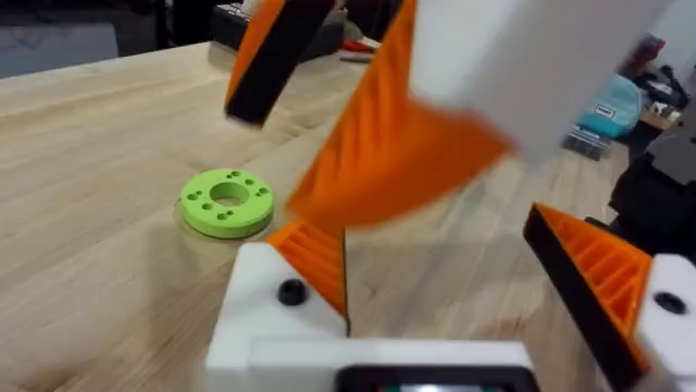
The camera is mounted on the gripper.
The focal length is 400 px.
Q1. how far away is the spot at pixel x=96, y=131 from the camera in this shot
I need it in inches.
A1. 17.9in

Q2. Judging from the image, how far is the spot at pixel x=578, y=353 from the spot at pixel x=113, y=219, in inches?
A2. 17.4in

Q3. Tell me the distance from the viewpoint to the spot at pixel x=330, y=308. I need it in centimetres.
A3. 12.0cm

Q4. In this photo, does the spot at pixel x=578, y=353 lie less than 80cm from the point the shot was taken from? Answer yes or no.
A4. yes

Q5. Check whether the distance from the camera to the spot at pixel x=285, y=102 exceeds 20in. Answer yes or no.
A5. yes

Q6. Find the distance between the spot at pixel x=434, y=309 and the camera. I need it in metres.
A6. 0.363m

